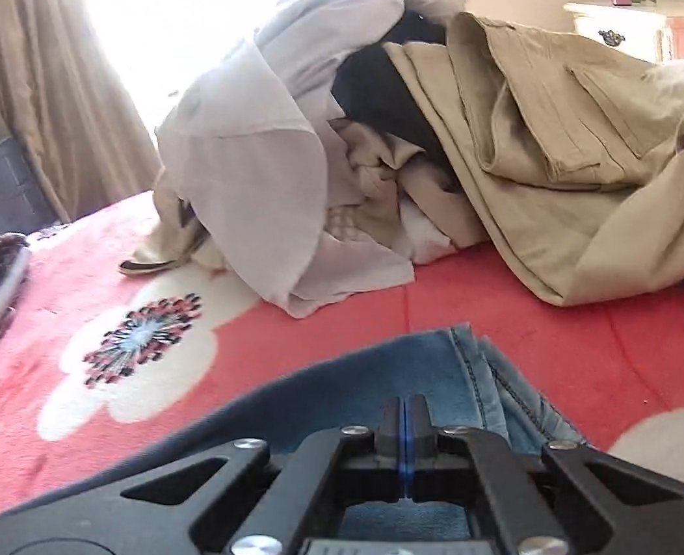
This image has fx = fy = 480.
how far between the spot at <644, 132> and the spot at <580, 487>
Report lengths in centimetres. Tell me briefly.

Roughly 35.9 centimeters in a straight line.

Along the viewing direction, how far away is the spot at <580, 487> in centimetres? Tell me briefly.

6.6 centimeters from the camera.

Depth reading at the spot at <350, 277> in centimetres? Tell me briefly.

35.8 centimeters or so.

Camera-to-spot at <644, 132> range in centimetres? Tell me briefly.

Approximately 32.1 centimeters.

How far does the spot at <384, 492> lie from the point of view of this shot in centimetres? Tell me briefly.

The spot at <384, 492> sits about 8.9 centimeters away.

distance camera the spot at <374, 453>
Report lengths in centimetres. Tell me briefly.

The depth is 9.6 centimeters.

